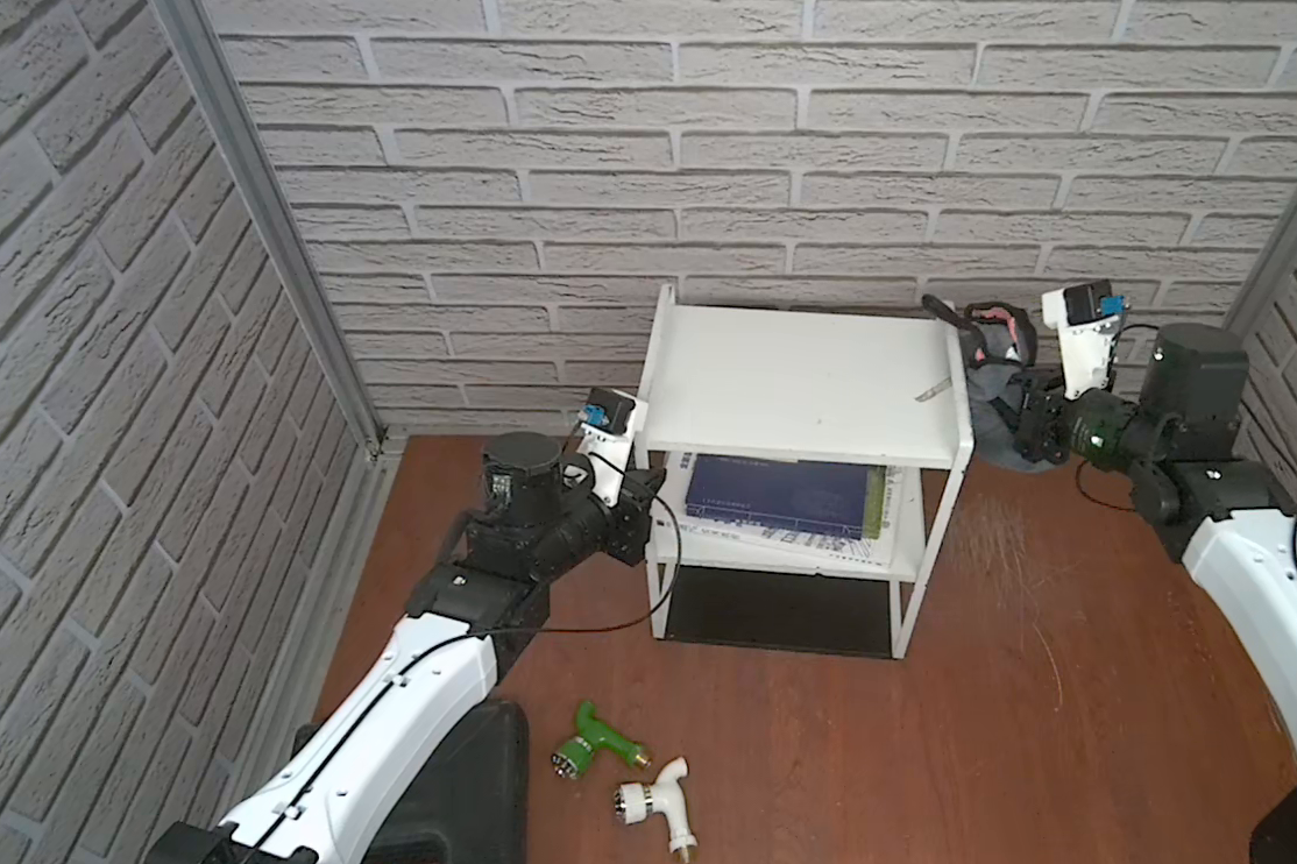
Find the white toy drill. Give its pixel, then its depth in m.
(635, 802), 0.859 m
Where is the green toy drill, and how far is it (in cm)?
(593, 734), 92.3 cm
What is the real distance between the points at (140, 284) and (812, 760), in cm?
80.8
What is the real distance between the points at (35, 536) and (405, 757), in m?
0.409
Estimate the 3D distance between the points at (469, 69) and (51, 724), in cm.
71.5
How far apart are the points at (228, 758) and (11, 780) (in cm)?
29.9
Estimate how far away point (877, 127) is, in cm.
91.6
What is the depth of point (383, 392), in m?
1.214
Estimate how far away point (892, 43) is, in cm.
85.1
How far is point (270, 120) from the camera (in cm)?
91.2
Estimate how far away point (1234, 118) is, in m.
0.911
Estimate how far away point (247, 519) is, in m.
0.954
